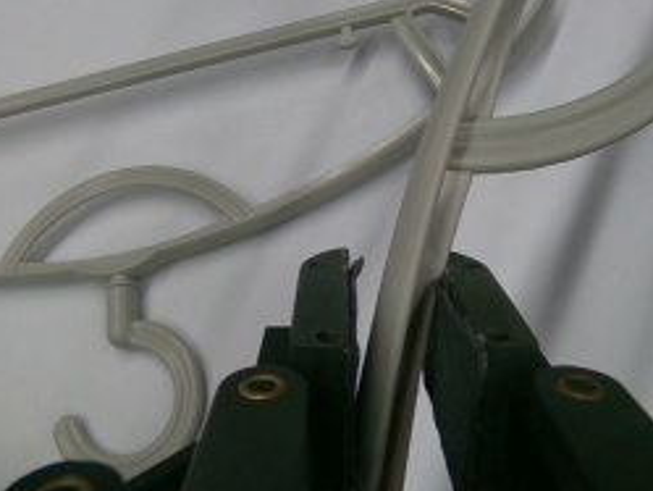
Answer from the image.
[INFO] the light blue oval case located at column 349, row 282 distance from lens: light blue oval case not visible
[INFO] the spot at pixel column 276, row 363 camera range: 9 cm
